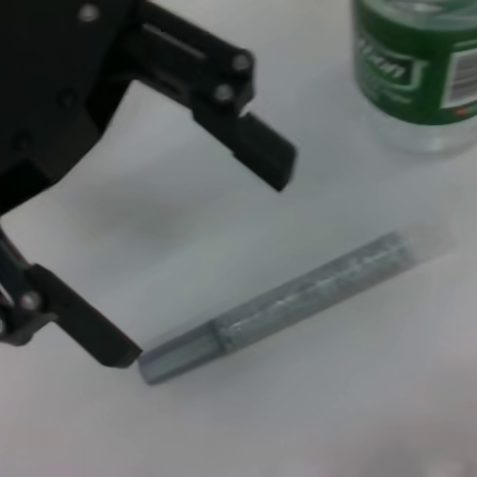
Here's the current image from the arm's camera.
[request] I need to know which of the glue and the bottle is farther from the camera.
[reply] It would be the glue.
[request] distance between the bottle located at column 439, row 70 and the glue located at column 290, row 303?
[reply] It comes to 0.096 m.
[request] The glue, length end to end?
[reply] That's around 0.128 m.
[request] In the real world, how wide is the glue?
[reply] roughly 0.015 m
